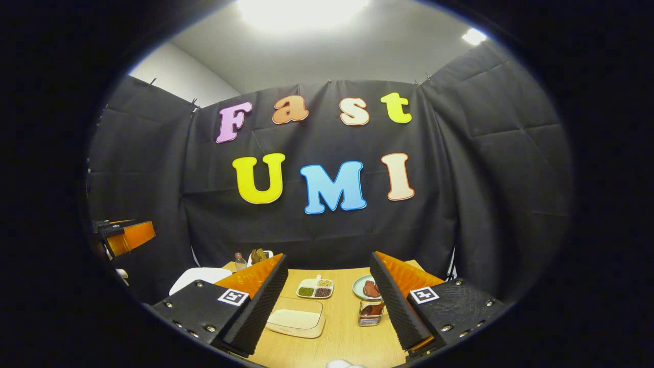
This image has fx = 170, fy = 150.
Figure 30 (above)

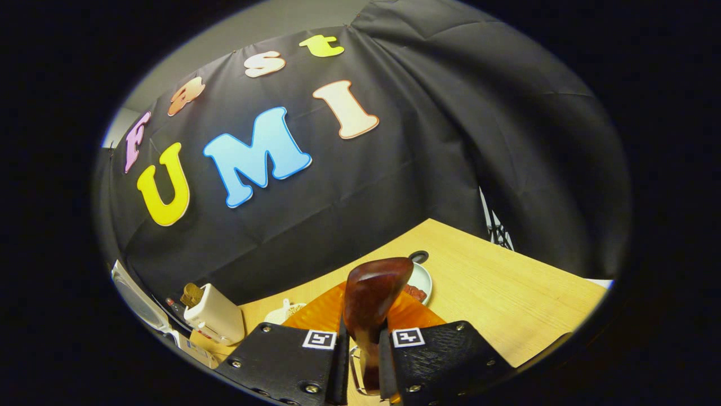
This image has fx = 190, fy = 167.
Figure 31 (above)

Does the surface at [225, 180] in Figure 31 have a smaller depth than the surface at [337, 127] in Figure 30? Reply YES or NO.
YES
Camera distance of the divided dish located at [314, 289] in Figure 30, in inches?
22.9 inches
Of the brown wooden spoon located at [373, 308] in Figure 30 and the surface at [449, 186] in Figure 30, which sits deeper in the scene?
the surface at [449, 186] in Figure 30
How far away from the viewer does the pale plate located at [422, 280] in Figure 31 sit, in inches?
13.0 inches
